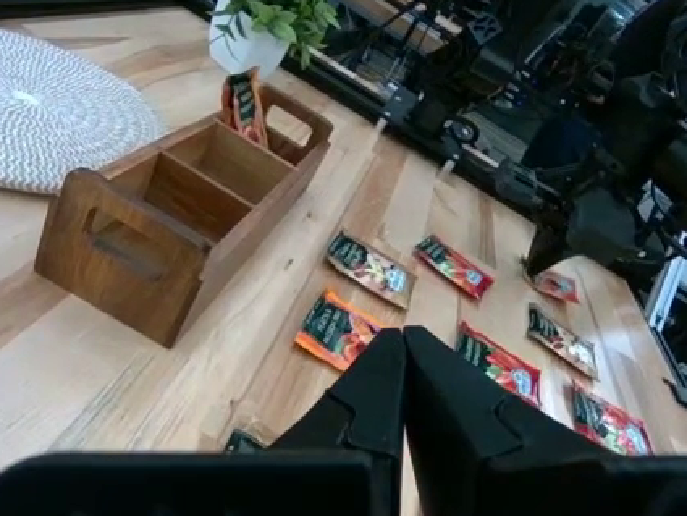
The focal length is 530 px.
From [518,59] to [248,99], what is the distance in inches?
15.66

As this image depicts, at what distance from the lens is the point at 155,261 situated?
0.26 m

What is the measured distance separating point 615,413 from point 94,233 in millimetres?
413

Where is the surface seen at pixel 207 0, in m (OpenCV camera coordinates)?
(-0.185, -0.352, 0.722)

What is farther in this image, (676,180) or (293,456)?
(676,180)

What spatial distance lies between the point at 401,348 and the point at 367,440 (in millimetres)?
33

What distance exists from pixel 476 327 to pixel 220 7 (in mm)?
436

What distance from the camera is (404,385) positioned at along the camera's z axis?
8.3cm

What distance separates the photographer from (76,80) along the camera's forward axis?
0.41 m

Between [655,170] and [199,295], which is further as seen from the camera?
[655,170]

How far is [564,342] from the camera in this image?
48.6 centimetres

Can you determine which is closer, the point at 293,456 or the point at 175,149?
the point at 293,456

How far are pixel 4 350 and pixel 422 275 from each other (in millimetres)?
316

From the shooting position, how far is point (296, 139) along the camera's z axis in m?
0.50

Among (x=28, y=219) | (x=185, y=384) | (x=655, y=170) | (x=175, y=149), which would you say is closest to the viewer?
(x=185, y=384)

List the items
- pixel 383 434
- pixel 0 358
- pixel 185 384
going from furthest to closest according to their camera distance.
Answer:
pixel 185 384 → pixel 0 358 → pixel 383 434

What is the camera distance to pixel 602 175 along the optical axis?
0.47 meters

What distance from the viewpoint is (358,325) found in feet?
1.16

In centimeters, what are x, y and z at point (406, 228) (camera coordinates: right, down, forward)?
(6.2, -2.8, 51.6)

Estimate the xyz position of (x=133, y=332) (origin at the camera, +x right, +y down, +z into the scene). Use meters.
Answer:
(-0.105, 0.037, 0.263)

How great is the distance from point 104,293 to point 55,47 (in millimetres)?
275

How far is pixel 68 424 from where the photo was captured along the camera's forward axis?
213 mm

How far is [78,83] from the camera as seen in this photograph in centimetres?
40.2
